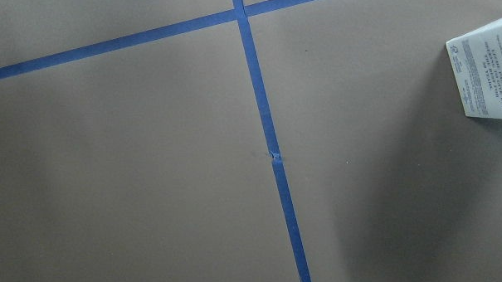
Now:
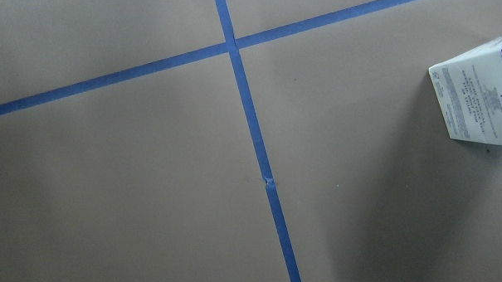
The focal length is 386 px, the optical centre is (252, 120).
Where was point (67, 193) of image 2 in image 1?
[64, 164]
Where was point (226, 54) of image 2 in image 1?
[235, 22]
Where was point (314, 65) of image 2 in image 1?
[327, 35]
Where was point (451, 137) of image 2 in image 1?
[467, 114]
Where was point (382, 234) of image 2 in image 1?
[392, 214]
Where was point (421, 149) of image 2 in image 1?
[435, 127]
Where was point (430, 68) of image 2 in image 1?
[448, 42]
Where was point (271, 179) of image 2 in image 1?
[278, 154]
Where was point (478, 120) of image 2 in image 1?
[499, 95]
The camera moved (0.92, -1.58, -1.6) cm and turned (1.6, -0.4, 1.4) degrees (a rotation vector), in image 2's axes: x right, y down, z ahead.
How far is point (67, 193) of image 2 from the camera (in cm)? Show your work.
In image 1: (64, 164)
Lens distortion: small
Without the rotation = (64, 164) rotated by (-1.6, 0.4, -1.4) degrees = (68, 179)
Shift in y = 179 - 193 = -14 px
Pixels from centre = 179 - 120 = 59 px
Depth = (focal length * move down - pixels from centre * move ahead) / shift = (386 * (-1.58) - 59 * (-1.6)) / (-14) = (-609.88 - (-94.4)) / (-14) = -515.48 / (-14) = 36.8 cm
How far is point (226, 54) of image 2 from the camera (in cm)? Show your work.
In image 1: (235, 22)
Lens distortion: small
Without the rotation = (235, 22) rotated by (-1.6, 0.4, -1.4) degrees = (236, 34)
Shift in y = 34 - 54 = -20 px
Pixels from centre = 34 - 120 = -86 px
Depth = (focal length * move down - pixels from centre * move ahead) / shift = (386 * (-1.58) - (-86) * (-1.6)) / (-20) = (-609.88 - 137.6) / (-20) = -747.48 / (-20) = 37.4 cm
